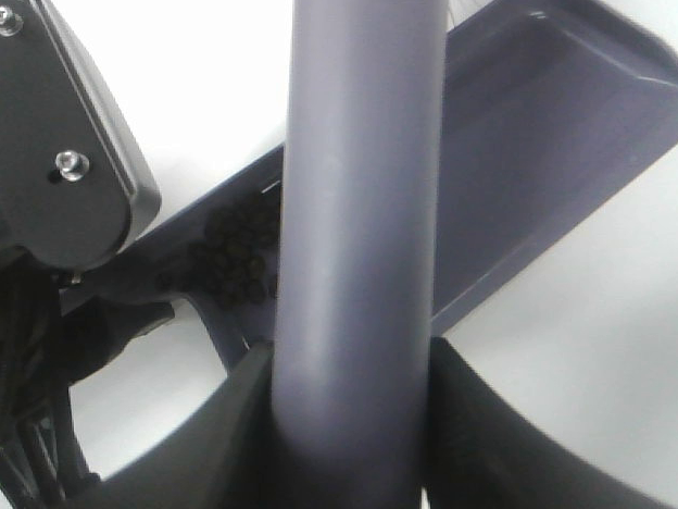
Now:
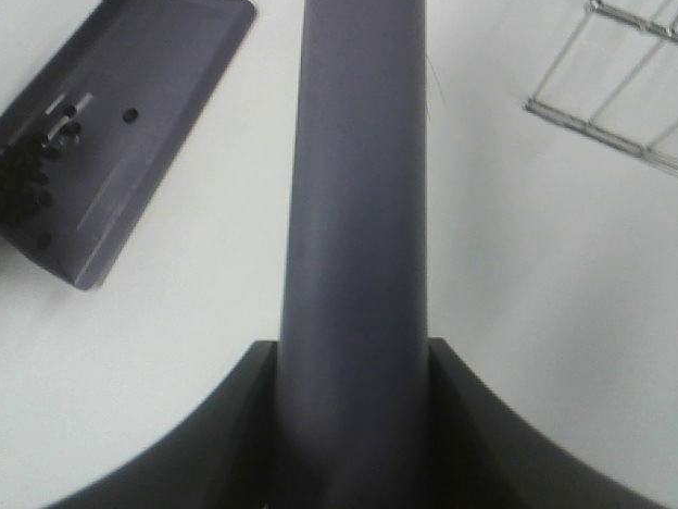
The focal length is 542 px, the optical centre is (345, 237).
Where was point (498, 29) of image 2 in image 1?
out of view
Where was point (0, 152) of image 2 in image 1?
[202, 223]
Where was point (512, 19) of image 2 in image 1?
out of view
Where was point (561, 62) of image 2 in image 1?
out of view
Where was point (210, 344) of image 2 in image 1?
out of view
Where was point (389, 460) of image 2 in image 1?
moved
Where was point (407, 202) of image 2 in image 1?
moved
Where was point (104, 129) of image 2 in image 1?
hidden
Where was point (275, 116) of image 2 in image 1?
[630, 302]
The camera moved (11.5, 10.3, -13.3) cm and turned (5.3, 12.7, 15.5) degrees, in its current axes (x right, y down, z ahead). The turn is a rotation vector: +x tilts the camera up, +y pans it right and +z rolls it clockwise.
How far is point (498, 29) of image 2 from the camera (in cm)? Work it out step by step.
In image 1: out of view, so can't triangulate
Depth by eye ≈ 36.1 cm
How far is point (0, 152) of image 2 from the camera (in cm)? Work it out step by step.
In image 1: (202, 223)
Lens distortion: small
Without the rotation = (202, 223) rotated by (-5.3, -12.7, -15.5) degrees = (72, 334)
Disparity in y = 334 − 152 = 182 px
Pixels from centre = 334 − 237 = 97 px
Depth = (focal length × move down − pixels from centre × move ahead) / disparity = (542 × 10.3 − 97 × (-13.3)) / 182 = (5582.6 − (-1290.1)) / 182 = 6872.7 / 182 = 37.8 cm
